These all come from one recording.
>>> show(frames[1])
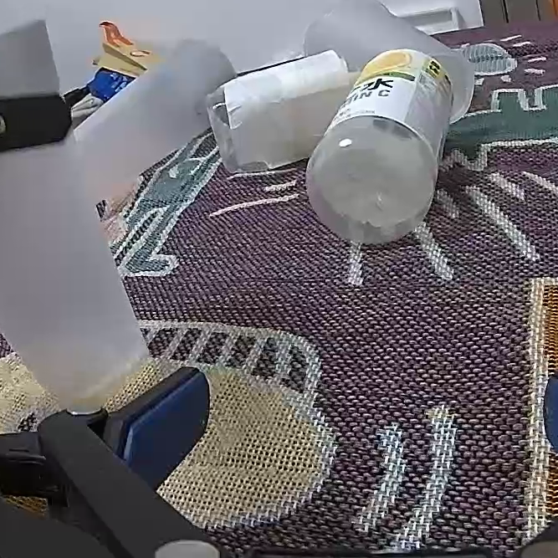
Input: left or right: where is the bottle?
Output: Right.
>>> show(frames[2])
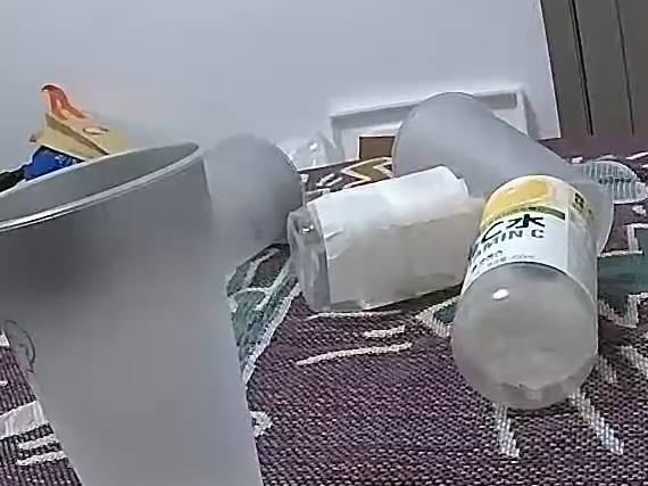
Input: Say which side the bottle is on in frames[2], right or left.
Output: Right.
